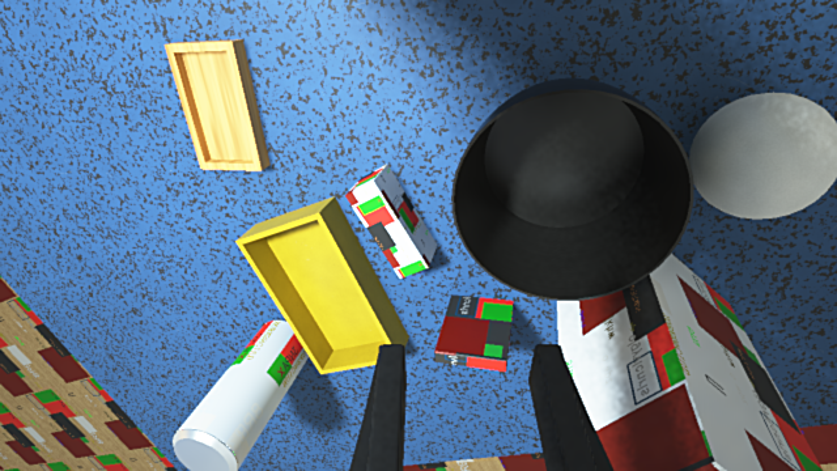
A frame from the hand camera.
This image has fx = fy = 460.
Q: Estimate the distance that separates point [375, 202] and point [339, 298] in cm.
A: 13
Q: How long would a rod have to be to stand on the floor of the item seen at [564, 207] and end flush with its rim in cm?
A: 7
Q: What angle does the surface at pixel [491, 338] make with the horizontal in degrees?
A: 90
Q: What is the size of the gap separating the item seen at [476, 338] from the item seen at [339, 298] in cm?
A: 5
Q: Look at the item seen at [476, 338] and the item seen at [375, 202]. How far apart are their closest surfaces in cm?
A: 5
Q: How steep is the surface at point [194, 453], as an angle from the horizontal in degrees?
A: 0
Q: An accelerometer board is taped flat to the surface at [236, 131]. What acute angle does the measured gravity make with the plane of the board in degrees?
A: 90
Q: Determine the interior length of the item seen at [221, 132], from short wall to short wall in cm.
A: 8
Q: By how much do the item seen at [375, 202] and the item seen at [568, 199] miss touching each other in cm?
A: 5
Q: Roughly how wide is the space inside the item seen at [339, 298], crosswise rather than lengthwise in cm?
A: 7
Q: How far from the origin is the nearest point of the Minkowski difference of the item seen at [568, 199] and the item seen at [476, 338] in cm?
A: 6
